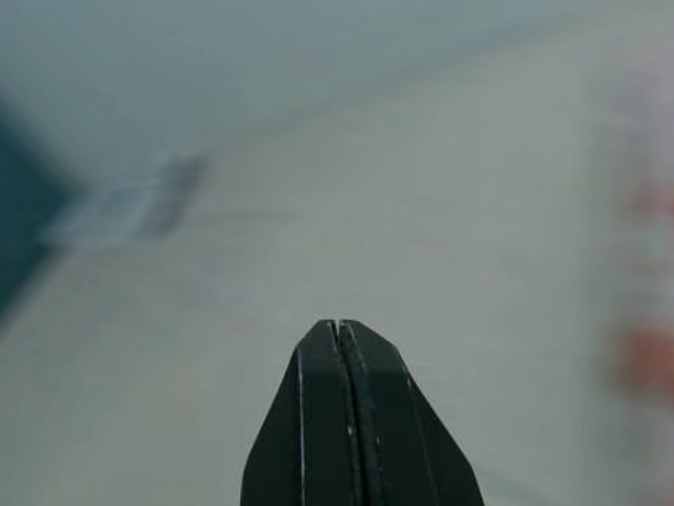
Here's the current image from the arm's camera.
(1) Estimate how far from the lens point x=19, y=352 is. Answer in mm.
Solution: The camera is 820 millimetres from point x=19, y=352.
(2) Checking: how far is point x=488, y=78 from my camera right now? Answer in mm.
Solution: Point x=488, y=78 sits about 790 millimetres away.
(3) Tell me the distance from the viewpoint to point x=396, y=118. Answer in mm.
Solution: Close to 799 millimetres.
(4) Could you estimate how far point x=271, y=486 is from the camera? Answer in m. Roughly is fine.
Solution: Its depth is about 0.07 metres.
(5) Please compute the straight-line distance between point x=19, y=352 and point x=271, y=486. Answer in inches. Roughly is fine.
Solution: ~35 inches
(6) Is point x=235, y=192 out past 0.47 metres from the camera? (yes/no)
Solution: Yes.
